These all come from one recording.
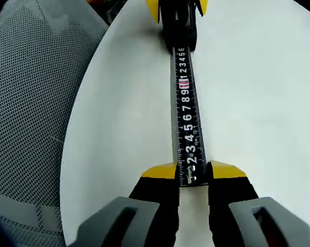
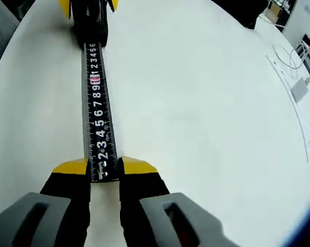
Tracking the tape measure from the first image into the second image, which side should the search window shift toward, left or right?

left

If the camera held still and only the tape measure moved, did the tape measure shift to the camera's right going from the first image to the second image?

no

